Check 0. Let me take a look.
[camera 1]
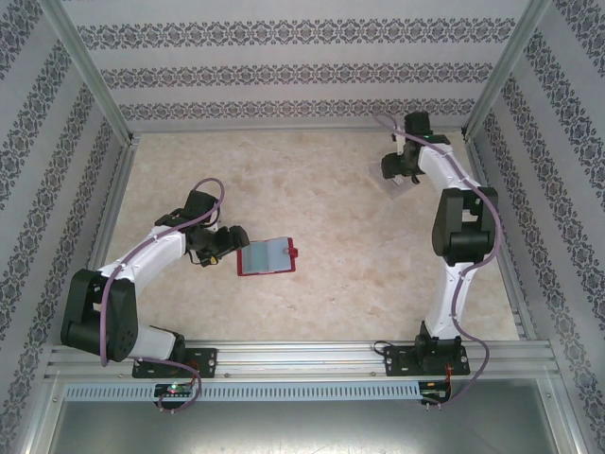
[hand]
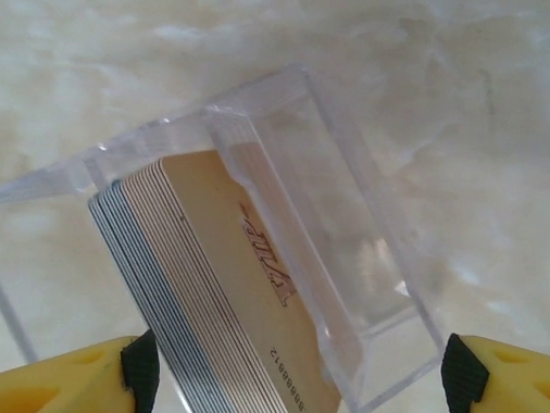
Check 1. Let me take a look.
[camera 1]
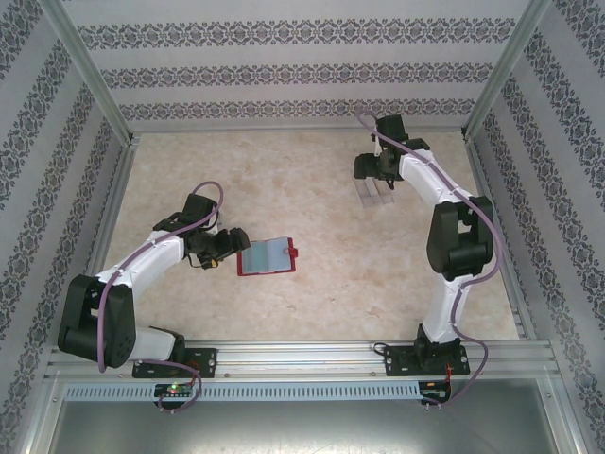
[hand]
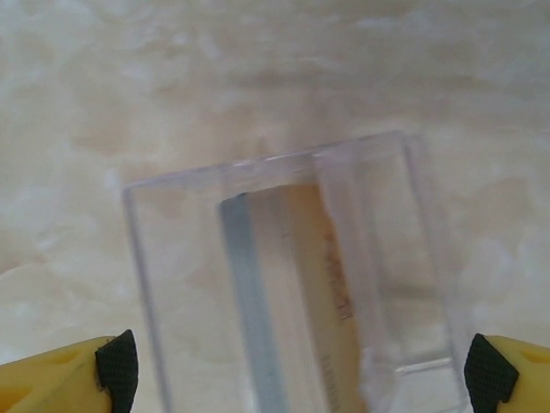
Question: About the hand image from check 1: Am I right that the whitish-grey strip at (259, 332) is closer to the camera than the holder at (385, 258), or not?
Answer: yes

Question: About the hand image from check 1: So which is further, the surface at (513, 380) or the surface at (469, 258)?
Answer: the surface at (469, 258)

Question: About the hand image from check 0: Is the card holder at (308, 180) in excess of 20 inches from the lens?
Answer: no

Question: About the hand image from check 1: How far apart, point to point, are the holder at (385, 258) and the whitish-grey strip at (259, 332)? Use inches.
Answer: 3.3 inches

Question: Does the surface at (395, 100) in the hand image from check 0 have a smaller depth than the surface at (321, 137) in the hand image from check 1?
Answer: yes

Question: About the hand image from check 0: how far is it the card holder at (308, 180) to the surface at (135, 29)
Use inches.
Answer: 3.7 inches

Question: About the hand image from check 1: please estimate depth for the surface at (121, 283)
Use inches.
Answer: 8.3 inches

